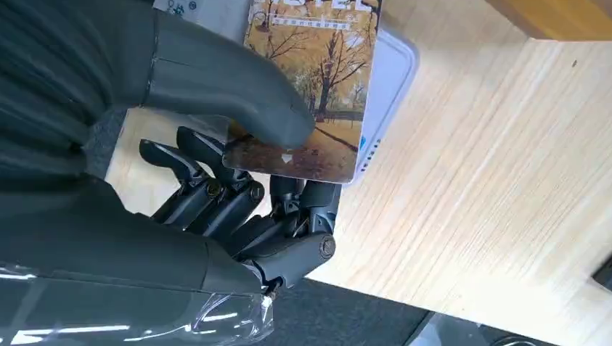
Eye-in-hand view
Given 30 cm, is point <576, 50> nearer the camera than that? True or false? true
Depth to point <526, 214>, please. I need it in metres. 0.247 m
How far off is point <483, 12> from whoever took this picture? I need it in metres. 0.172 m
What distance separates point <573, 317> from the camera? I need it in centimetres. 32.2 cm
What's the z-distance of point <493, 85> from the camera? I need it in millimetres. 192 mm
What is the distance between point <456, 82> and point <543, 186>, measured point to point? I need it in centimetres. 12.6 cm
